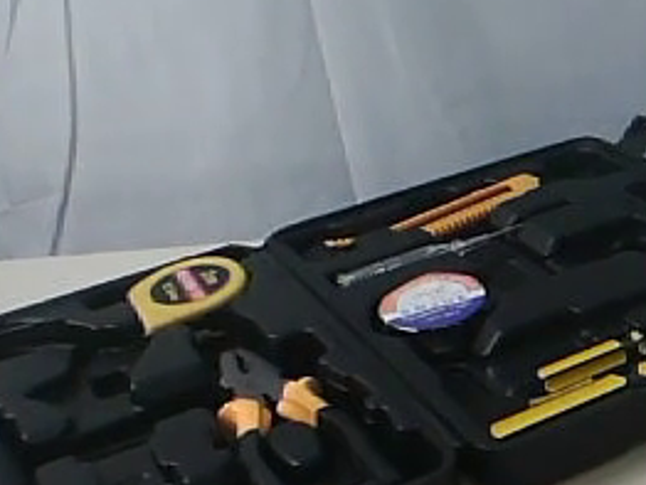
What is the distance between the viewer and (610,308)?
521 millimetres

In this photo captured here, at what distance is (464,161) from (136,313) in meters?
0.24

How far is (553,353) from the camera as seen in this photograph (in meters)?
0.51

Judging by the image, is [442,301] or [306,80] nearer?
[442,301]

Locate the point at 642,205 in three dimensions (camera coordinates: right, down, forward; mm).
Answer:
(162, -19, 605)

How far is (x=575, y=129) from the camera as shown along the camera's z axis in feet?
2.36

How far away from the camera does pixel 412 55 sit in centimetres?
73.5

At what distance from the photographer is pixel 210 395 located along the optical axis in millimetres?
549

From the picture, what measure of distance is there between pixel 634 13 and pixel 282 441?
348 millimetres

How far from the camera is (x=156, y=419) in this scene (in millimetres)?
547

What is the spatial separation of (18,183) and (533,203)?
1.299ft

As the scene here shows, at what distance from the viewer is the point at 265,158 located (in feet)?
2.61

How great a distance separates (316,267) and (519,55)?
0.19 meters

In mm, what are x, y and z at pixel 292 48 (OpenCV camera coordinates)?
(-18, -118, 758)

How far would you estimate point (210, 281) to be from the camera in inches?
24.64

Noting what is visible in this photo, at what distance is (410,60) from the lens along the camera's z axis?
0.74 m

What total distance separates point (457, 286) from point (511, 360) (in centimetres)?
5.7

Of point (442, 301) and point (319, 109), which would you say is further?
point (319, 109)

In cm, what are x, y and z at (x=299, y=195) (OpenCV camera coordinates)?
(-1.5, -3.0, 79.9)

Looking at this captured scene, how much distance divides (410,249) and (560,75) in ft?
0.52
